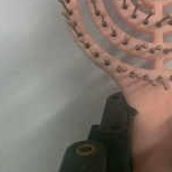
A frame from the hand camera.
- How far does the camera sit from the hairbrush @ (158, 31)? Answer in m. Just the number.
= 0.078
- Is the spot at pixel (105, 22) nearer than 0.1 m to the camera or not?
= yes
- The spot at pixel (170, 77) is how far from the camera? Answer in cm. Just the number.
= 7.5
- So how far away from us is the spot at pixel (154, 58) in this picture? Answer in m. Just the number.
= 0.077
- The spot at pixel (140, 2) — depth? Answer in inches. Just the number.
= 3.1
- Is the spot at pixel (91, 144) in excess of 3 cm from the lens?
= yes
